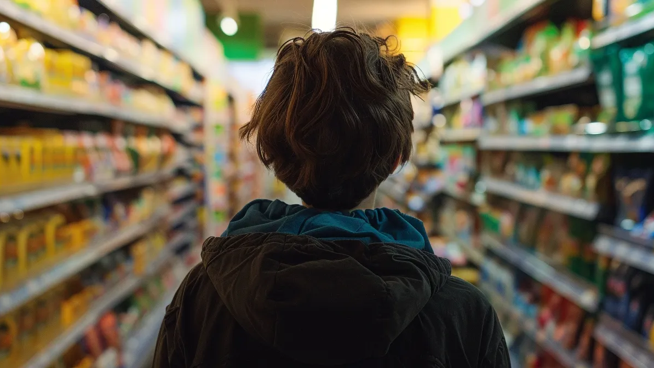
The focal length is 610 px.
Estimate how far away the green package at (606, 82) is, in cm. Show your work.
Endpoints: (605, 46), (609, 130)
Real size ≈ 33.2 cm
Apparent size = √((609 − 605)² + (130 − 46)²) = 84 px
Depth = focal length × real size / apparent size = 610 × 33.2 / 84 = 241.1 cm
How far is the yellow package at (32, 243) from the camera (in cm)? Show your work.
Endpoints: (32, 219), (33, 271)
Real size ≈ 20.4 cm
Apparent size = √((33 − 32)² + (271 − 219)²) = 52 px
Depth = focal length × real size / apparent size = 610 × 20.4 / 52 = 239.3 cm
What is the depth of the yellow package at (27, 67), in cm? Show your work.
Endpoints: (27, 39), (27, 87)
Real size ≈ 18.1 cm
Apparent size = 87 − 39 = 48 px
Depth = focal length × real size / apparent size = 610 × 18.1 / 48 = 230.0 cm
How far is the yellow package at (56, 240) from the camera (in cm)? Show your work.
Endpoints: (54, 214), (56, 259)
Real size ≈ 19.9 cm
Apparent size = √((56 − 54)² + (259 − 214)²) = 45 px
Depth = focal length × real size / apparent size = 610 × 19.9 / 45 = 269.8 cm
